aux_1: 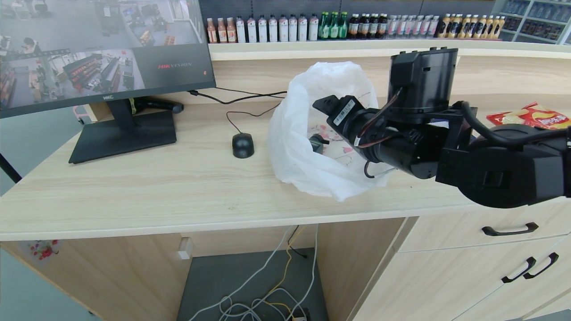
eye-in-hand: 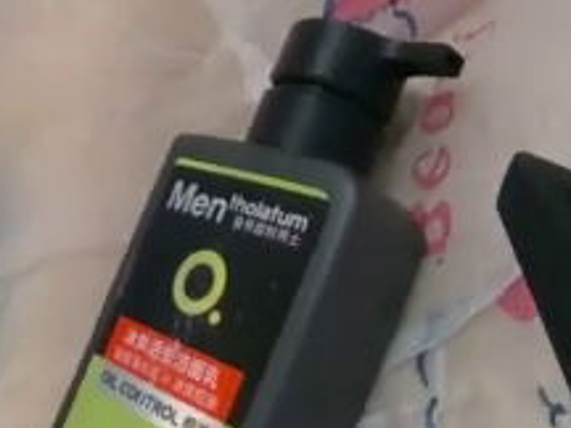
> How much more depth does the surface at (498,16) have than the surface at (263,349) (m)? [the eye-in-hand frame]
0.038
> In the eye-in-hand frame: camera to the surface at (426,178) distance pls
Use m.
0.226
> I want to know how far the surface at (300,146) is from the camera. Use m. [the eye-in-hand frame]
0.215
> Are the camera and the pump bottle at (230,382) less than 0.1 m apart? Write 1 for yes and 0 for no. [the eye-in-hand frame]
0
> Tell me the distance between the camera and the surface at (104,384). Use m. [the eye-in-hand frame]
0.214
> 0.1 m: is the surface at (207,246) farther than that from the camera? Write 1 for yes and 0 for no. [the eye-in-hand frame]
1
